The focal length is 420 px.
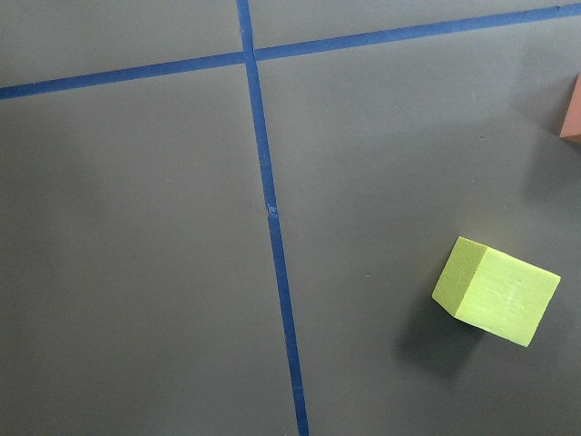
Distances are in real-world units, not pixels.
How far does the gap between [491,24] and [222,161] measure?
255 mm

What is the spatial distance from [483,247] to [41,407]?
0.413m

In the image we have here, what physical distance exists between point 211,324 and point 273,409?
97 millimetres

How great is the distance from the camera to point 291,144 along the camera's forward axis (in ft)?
1.198

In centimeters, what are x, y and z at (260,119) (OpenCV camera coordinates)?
(-2.6, -8.7, 36.3)

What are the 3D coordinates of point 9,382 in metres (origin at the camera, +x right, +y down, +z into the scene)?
(-0.259, 0.150, 0.387)

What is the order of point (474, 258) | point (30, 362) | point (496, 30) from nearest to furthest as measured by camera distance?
point (474, 258)
point (496, 30)
point (30, 362)

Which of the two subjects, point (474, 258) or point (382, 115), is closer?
point (474, 258)

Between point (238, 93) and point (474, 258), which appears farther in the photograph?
point (238, 93)

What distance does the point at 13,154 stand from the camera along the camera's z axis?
0.367 metres

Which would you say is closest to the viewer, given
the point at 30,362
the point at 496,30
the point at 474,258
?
the point at 474,258

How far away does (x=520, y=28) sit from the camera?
13.97 inches

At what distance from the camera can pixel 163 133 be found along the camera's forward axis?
36.5 cm

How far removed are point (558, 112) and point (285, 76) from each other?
0.776 feet

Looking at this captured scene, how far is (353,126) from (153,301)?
234mm

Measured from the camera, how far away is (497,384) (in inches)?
15.15

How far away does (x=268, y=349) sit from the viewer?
1.255 feet

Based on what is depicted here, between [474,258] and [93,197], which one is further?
[93,197]

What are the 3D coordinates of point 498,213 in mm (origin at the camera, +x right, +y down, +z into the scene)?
(182, -7, 370)

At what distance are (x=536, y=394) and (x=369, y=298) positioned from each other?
0.180 metres

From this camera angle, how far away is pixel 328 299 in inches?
14.89

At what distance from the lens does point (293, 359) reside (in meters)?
0.384

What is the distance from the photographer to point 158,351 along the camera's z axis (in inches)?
15.08
